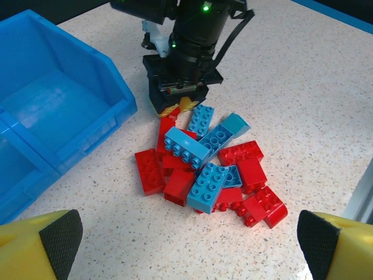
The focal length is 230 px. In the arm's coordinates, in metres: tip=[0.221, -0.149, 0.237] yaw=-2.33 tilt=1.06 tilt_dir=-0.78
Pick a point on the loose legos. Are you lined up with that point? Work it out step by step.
Loose legos: at (210, 169)
Spot straight below the gripper: (182, 268)
Offset right in the picture: about 0.034 m
Offset up in the picture: about 0.114 m
Picture right, in the arm's axes = (cos(yaw), sin(yaw)) = (cos(-2.33), sin(-2.33)) = (-0.688, -0.725)
Picture up, in the arm's axes = (-sin(yaw), cos(yaw)) = (0.725, -0.688)
Move = offset right * picture right + offset up * picture up = 0.034 * (-0.688, -0.725) + 0.114 * (0.725, -0.688) = (0.059, -0.103) m
New position = tip + move = (0.221, -0.149) + (0.059, -0.103) = (0.280, -0.252) m
Length of the move = sqrt(0.059^2 + (-0.103)^2) = 0.119 m
Lined up (within 0.02 m)? 0.119 >= 0.02, so no
